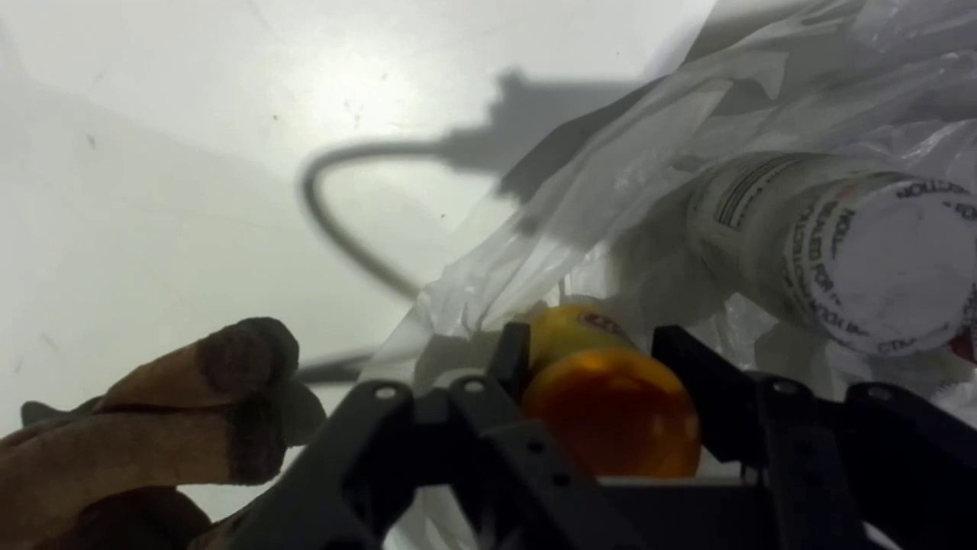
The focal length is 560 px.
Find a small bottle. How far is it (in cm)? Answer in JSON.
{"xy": [833, 235], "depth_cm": 11.7}
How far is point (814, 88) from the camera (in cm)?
17.4
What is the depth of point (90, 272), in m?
0.21
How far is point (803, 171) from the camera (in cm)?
14.0
